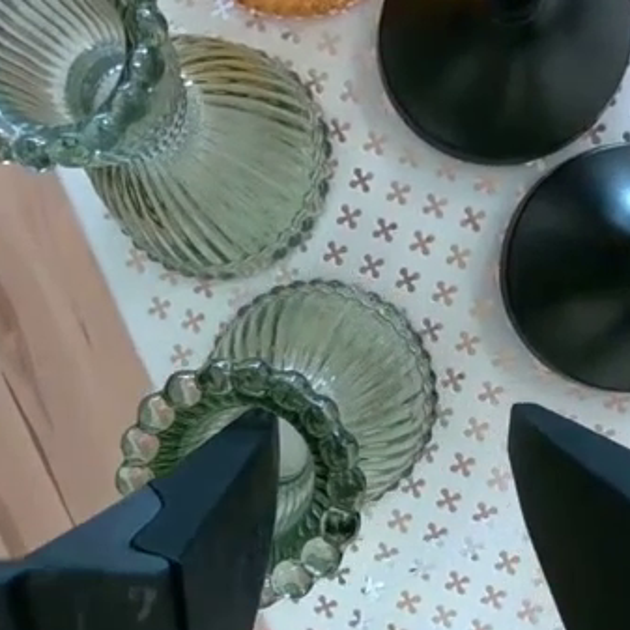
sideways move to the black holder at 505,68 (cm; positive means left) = -2.9
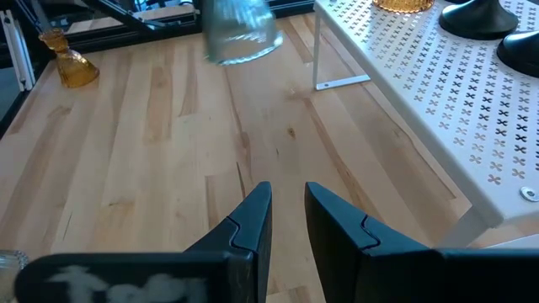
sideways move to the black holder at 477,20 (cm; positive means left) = -19.5
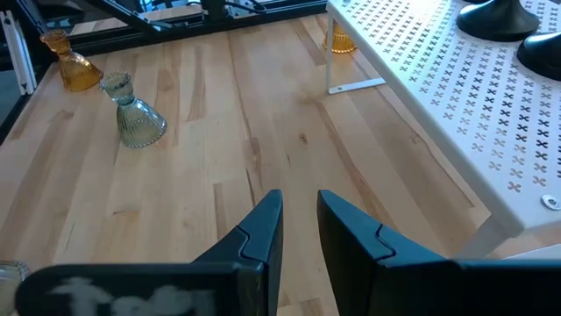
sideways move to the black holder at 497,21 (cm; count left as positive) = -19.5
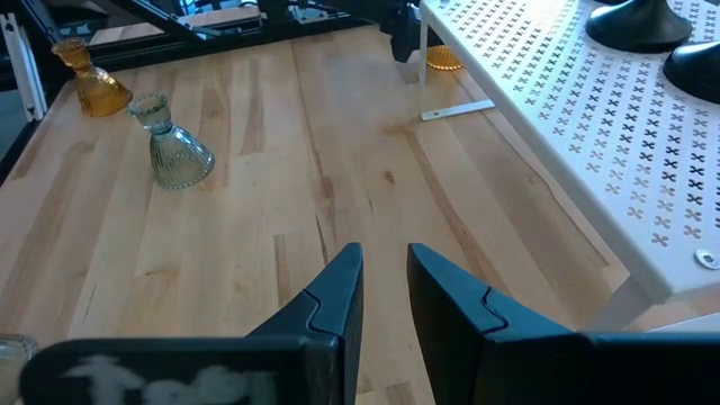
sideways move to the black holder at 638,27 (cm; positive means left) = -19.5
